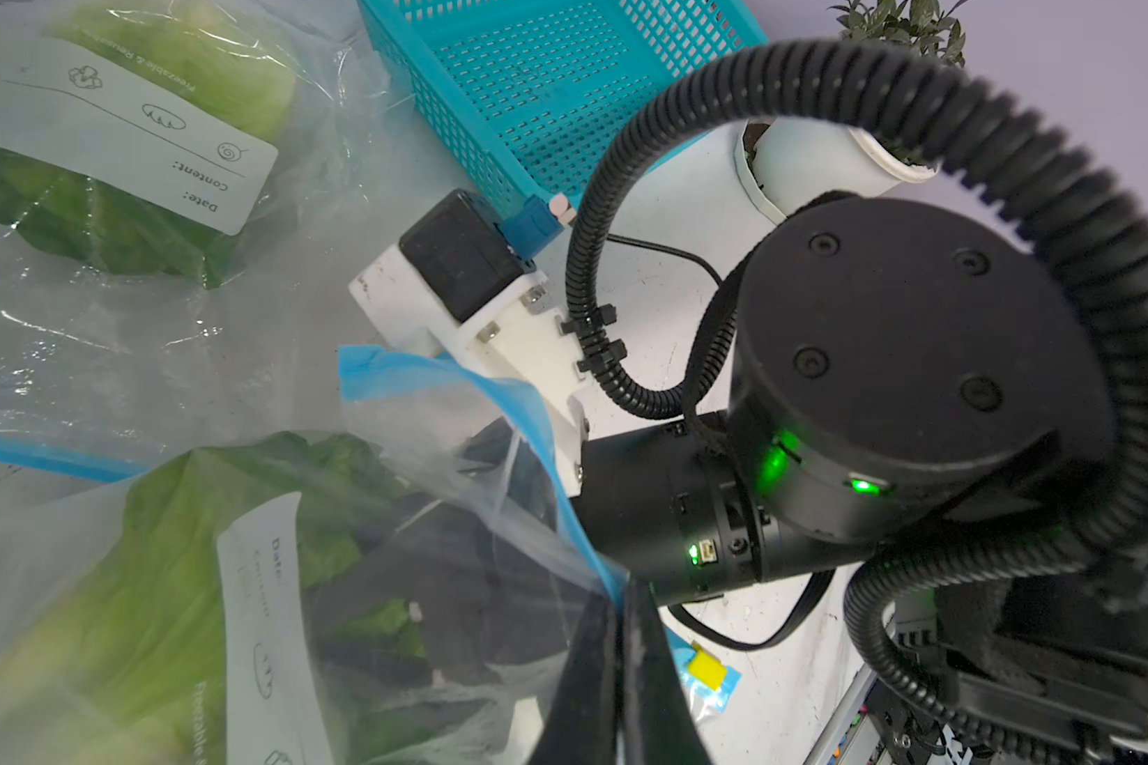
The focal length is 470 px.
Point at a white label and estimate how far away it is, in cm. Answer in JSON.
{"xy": [174, 171], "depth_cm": 22.8}
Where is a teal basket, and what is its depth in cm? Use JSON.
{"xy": [532, 31], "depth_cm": 48.0}
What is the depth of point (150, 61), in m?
0.23
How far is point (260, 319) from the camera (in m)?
0.30
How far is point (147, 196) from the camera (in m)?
0.22
